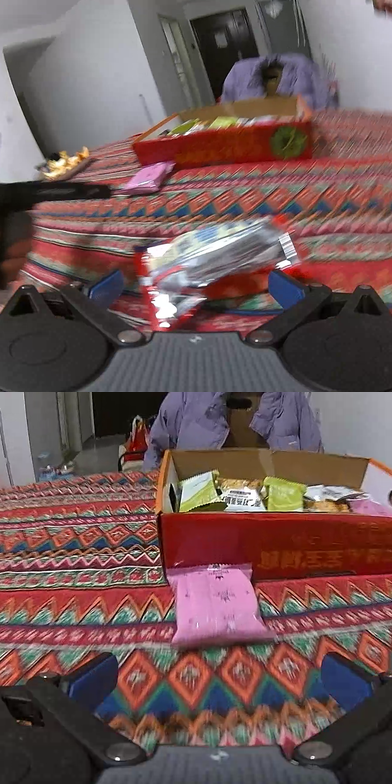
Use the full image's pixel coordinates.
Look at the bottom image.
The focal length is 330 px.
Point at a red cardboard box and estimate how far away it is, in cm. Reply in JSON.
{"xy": [312, 545], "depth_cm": 29.1}
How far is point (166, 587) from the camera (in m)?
0.296
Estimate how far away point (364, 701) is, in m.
0.079
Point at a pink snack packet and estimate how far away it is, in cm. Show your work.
Pixel: (217, 606)
Endpoints: (174, 608), (257, 601)
Size in the image = √((257 - 174)² + (608 - 601)²) = 83 px
Real size ≈ 6.3 cm
Distance = focal length · real size / size in the image = 330 · 6.3 / 83 = 25.0 cm
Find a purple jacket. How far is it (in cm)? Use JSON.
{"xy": [203, 415], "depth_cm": 104.9}
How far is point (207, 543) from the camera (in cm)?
27.8
